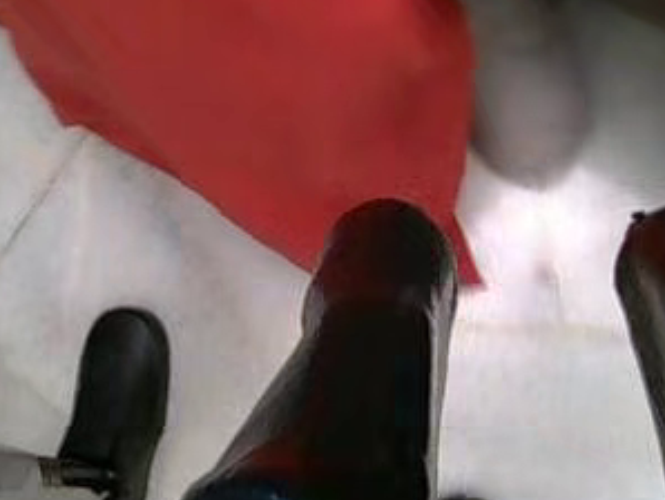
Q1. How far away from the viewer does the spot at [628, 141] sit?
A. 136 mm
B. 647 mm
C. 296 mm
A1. B

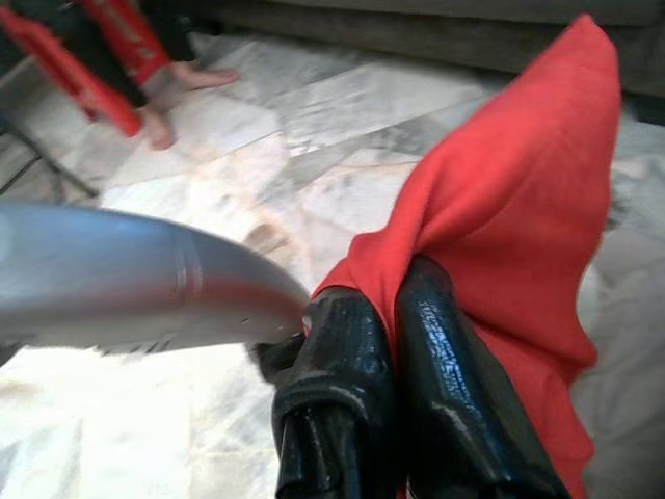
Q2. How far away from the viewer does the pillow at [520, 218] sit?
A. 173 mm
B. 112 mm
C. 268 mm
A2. B

